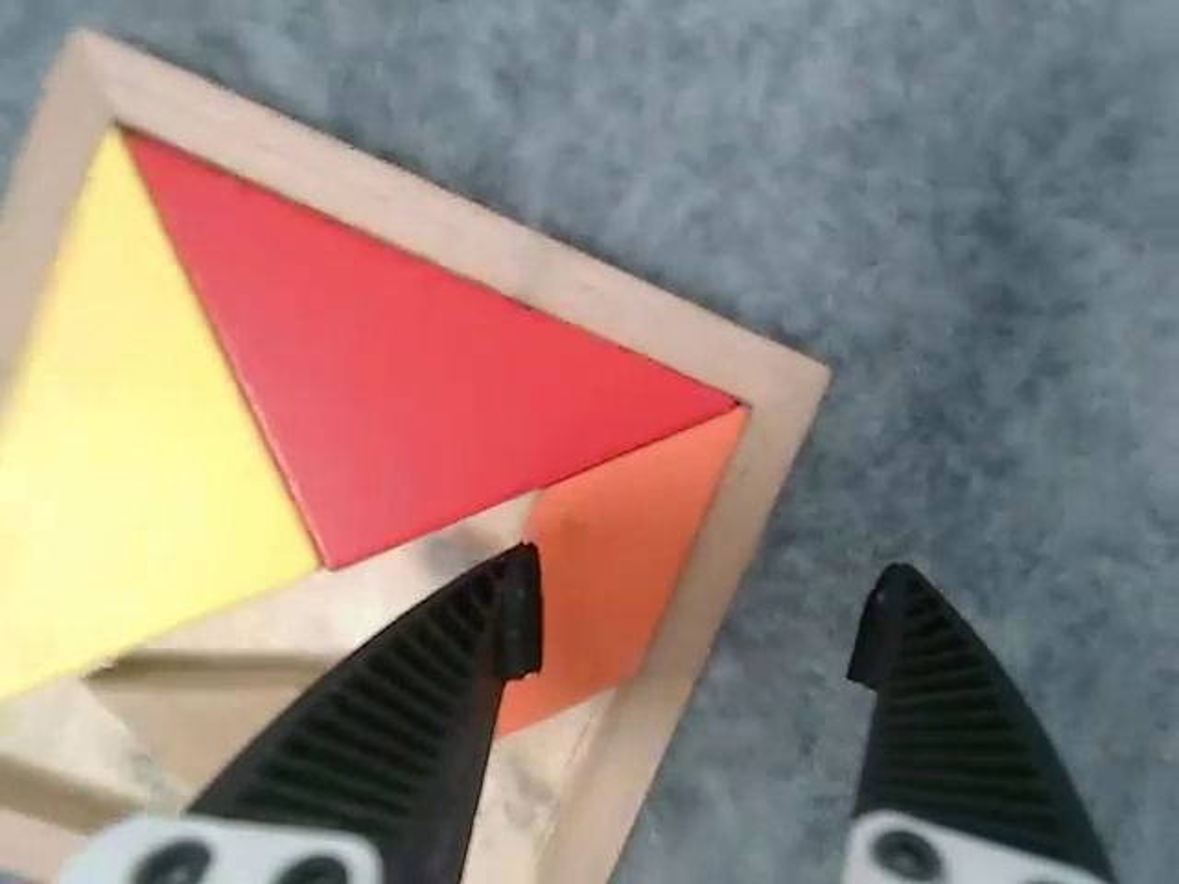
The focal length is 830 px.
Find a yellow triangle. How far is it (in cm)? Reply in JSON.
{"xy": [150, 516], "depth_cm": 12.6}
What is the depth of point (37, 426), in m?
0.124
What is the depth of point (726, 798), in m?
0.150
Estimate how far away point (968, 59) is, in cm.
14.1
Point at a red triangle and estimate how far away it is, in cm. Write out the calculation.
Location: (419, 400)
Edge pixels: (313, 533), (432, 265)
Apparent size = √((432 - 313)² + (533 - 265)²) = 293 px
Physical size ≈ 4.5 cm
Depth = focal length · physical size / apparent size = 830 · 4.5 / 293 = 12.7 cm
